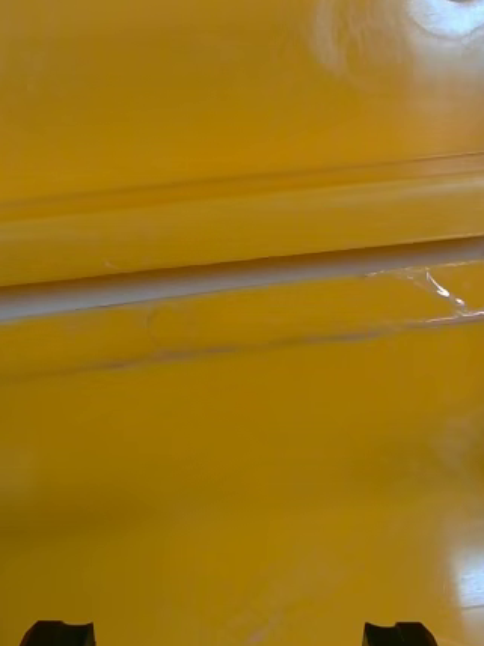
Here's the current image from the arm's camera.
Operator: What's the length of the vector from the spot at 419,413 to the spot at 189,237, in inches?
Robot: ~4.9in
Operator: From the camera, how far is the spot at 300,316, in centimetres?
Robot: ~14.5cm
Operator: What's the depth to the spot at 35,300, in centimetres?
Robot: ~14.6cm
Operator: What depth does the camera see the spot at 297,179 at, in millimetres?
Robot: ~189mm
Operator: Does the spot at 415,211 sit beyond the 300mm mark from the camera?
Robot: no
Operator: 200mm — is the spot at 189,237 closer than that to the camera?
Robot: yes
